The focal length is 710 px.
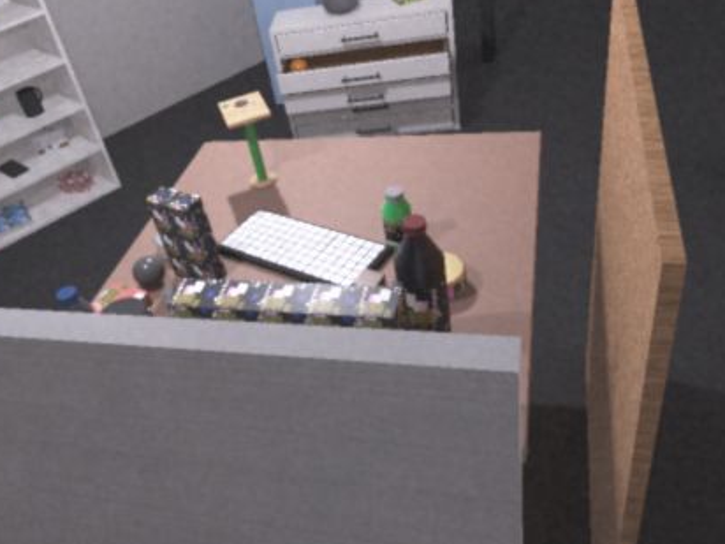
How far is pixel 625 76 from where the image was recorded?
100.3 cm

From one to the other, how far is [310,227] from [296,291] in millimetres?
407

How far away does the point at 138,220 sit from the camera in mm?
2655

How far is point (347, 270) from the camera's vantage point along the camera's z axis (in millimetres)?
1158

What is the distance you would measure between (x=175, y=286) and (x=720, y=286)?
4.925 ft

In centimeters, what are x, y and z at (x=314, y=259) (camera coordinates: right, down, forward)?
(-8.3, -2.1, 119.7)

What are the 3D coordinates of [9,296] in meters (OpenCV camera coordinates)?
(-1.235, 0.086, 2.401)

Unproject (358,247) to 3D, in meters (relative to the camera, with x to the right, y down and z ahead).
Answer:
(-0.009, -0.042, 1.201)

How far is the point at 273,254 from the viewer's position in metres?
1.22

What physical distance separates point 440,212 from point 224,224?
16.14 inches

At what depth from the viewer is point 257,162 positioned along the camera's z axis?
1.40 meters

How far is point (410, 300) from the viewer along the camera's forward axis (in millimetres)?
956

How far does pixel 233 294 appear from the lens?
2.895 feet

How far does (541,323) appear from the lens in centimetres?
196.1

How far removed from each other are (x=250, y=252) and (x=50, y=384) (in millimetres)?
860

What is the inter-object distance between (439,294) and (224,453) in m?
0.60

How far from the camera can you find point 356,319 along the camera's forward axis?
825mm
